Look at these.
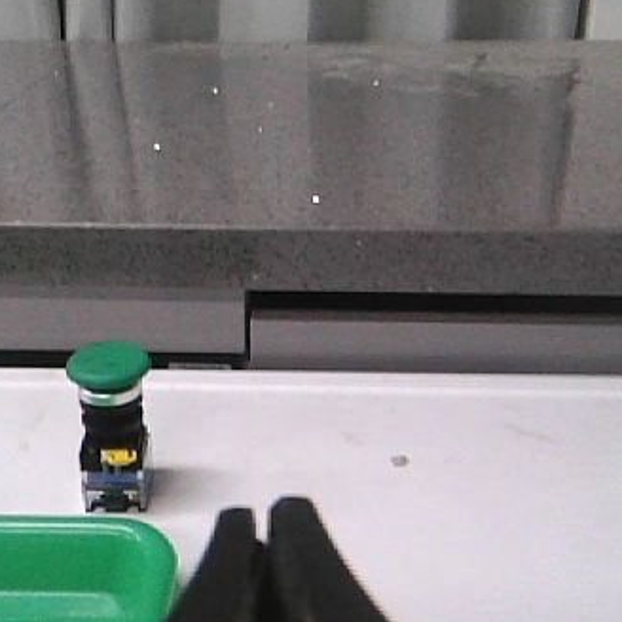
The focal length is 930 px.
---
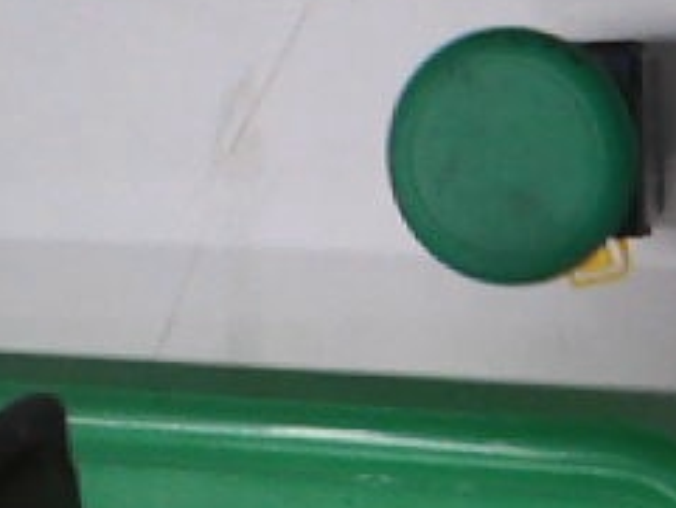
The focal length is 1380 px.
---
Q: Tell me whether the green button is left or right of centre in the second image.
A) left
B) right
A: B
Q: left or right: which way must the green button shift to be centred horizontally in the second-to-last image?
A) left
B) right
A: B
